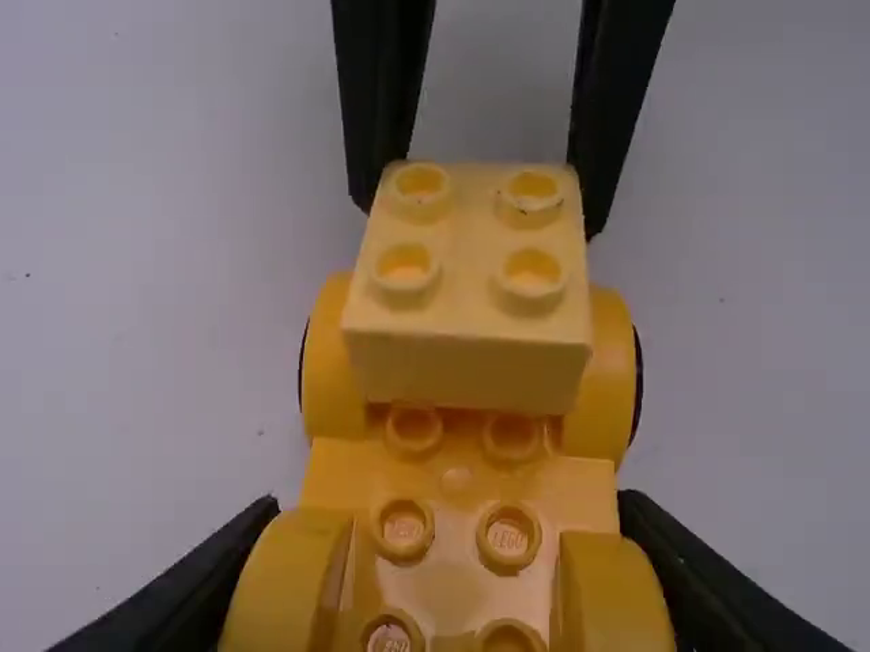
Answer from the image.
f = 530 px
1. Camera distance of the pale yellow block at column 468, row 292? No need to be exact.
7 centimetres
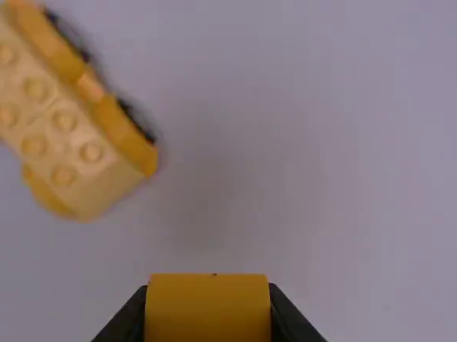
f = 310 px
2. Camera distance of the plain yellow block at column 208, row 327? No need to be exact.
8 centimetres
